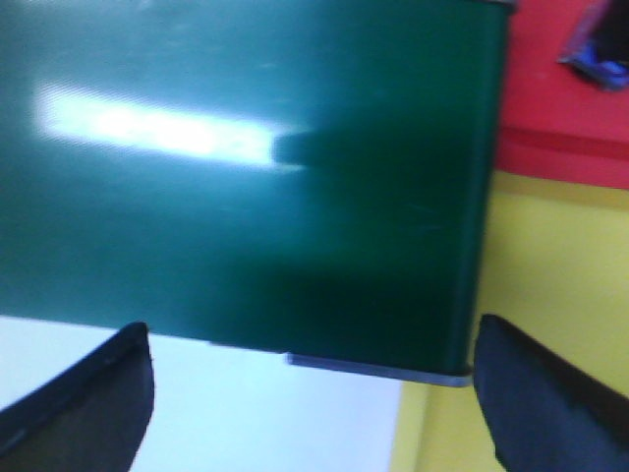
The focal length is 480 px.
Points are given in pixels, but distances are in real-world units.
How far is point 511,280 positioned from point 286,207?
146 mm

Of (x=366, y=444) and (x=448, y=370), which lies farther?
(x=366, y=444)

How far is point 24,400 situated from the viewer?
0.08 m

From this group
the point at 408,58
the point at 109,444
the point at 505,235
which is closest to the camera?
the point at 109,444

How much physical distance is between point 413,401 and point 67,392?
0.739 feet

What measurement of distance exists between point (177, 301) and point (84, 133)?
7.6cm

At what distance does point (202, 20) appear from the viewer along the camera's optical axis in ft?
0.61

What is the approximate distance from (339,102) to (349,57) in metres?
0.02

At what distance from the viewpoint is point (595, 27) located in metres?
0.22

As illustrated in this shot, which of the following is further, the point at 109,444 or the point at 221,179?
the point at 221,179

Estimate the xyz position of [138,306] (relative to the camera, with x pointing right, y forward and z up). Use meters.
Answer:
(-0.072, 0.201, -0.034)

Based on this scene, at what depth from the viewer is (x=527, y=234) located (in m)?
0.26

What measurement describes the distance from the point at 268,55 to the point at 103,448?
14.5cm

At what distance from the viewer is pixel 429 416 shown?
279 mm

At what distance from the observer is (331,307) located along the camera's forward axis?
200 mm

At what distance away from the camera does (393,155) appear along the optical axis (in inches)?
7.53

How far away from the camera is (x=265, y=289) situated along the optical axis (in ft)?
0.65

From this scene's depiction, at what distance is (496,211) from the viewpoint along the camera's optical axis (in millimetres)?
262

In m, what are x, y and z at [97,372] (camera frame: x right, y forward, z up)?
(-0.039, 0.089, -0.027)

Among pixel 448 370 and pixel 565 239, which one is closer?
pixel 448 370

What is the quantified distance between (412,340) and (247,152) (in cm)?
10.3

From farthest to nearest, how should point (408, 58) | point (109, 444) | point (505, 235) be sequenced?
point (505, 235)
point (408, 58)
point (109, 444)

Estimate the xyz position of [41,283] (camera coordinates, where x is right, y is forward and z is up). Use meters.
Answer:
(-0.111, 0.200, -0.024)
